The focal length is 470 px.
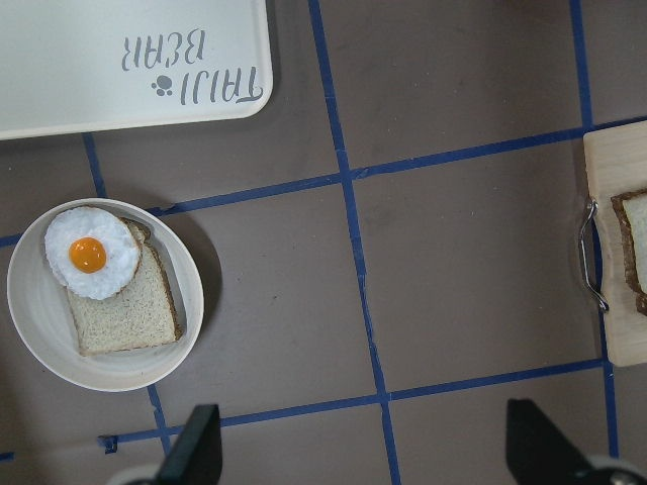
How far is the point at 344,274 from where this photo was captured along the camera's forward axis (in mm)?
480

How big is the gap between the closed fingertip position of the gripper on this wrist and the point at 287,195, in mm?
329

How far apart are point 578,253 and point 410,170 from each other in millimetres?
188

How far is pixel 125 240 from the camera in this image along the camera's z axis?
17.96 inches

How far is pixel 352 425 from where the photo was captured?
509 mm

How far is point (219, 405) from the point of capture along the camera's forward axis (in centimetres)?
51.0

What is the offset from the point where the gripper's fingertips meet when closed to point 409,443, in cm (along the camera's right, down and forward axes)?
(8.0, 16.0, 35.0)

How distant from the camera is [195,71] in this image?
448 millimetres

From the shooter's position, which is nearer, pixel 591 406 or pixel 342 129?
pixel 342 129

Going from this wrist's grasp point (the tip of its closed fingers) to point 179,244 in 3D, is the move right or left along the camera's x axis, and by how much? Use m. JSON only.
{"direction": "left", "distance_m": 0.153}

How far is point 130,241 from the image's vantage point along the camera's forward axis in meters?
0.457

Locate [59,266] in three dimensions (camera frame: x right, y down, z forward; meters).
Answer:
(-0.262, 0.023, 0.461)

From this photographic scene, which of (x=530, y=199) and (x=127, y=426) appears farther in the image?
(x=127, y=426)

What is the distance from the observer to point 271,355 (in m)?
0.498

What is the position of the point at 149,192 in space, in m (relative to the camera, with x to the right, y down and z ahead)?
(-0.177, -0.050, 0.472)

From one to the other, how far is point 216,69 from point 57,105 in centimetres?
16.2

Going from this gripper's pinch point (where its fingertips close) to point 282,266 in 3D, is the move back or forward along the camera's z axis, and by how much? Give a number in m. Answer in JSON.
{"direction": "forward", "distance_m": 0.321}

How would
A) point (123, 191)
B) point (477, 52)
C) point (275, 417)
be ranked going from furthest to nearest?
1. point (275, 417)
2. point (123, 191)
3. point (477, 52)

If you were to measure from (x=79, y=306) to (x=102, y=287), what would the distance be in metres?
0.040

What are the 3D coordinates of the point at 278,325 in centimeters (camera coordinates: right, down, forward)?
(-4.9, 8.7, 49.2)

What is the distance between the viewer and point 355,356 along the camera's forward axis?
495mm

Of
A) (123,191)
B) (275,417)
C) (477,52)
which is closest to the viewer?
(477,52)

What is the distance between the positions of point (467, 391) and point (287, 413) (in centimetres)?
19.4

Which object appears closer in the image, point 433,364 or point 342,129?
point 342,129

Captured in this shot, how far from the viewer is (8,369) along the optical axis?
512 millimetres

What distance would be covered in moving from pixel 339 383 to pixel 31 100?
42.0cm

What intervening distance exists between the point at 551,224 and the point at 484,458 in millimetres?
262
